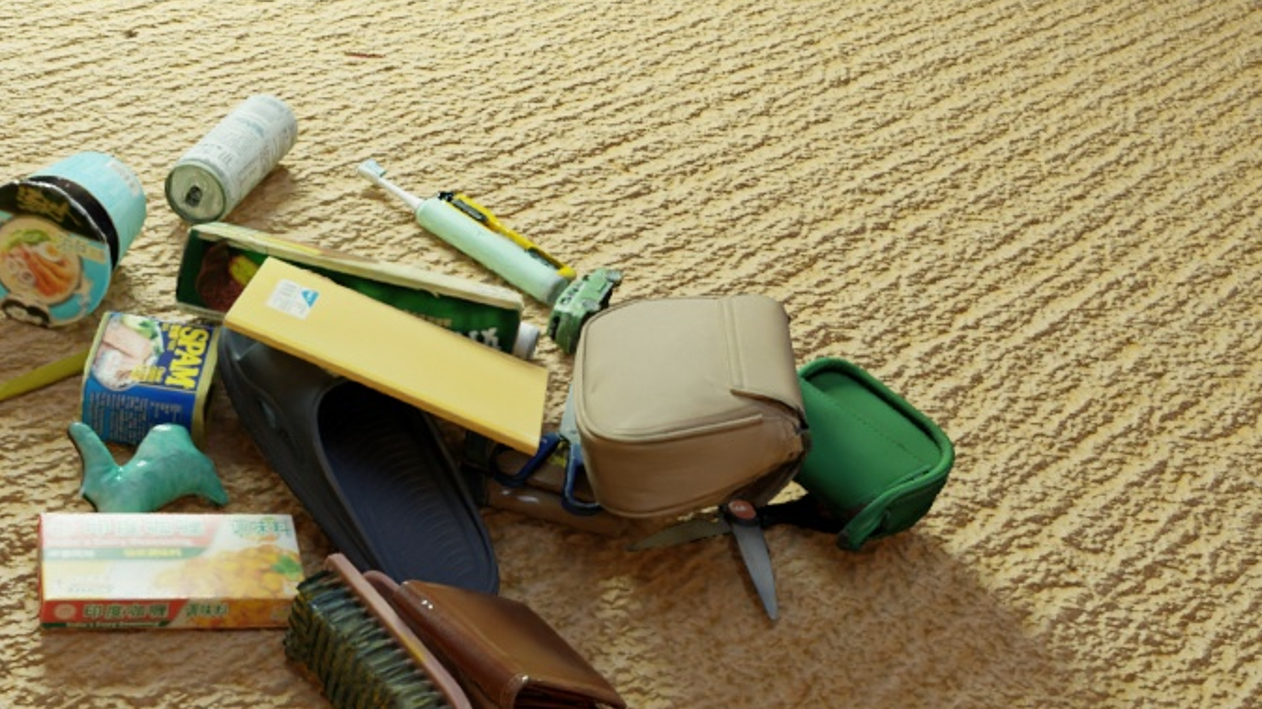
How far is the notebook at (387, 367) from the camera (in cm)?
109.9
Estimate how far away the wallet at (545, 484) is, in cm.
116.4
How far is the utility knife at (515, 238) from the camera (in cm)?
142.4
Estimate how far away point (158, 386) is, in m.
1.123
